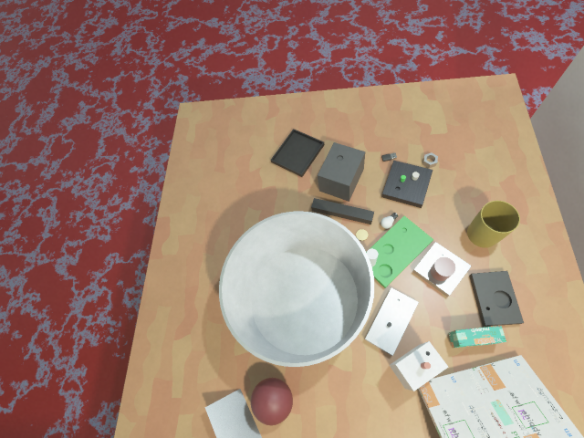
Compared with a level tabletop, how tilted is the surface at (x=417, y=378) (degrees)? 0 deg
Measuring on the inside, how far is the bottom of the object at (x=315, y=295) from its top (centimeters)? 12.2 cm
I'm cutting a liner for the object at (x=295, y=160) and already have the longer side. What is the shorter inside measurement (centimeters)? 7.7 cm
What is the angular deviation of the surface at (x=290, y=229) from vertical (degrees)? 7 deg
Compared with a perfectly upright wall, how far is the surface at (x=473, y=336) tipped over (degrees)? 90 deg
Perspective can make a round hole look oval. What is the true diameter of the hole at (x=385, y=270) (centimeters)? 2.5 cm
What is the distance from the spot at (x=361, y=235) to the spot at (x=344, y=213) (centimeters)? 5.5 cm
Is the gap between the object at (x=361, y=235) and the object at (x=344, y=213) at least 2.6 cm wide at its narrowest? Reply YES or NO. NO
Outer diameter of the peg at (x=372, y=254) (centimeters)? 1.9 cm
